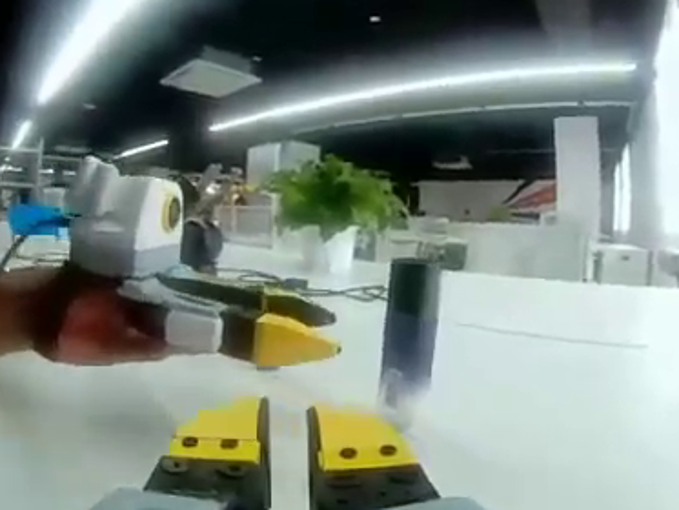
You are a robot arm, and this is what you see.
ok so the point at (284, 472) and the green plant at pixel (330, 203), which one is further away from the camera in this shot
The green plant at pixel (330, 203)

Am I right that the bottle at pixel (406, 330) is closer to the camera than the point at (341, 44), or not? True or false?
True

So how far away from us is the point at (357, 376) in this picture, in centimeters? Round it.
36 centimeters

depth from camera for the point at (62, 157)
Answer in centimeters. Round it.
419 centimeters

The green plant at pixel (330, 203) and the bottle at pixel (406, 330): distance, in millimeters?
741 millimeters

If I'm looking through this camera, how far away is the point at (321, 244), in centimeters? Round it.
102 centimeters

